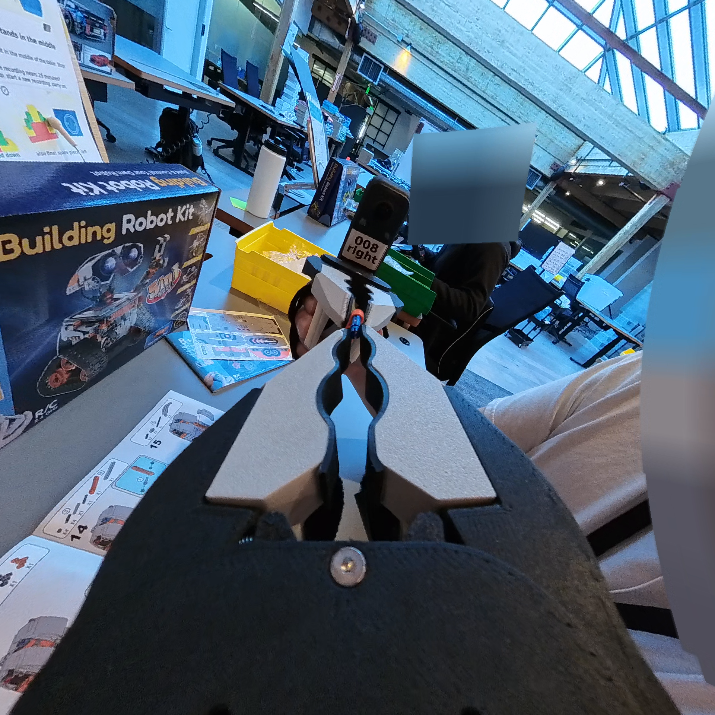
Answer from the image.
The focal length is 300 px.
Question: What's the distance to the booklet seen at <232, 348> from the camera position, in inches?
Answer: 20 in

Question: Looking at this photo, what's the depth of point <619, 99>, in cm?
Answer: 476 cm

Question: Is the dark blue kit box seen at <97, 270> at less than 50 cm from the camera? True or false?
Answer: True

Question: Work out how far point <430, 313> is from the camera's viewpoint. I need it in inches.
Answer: 46 in

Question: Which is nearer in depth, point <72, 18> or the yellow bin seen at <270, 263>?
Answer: The yellow bin seen at <270, 263>

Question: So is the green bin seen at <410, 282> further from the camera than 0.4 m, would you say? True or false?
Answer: True

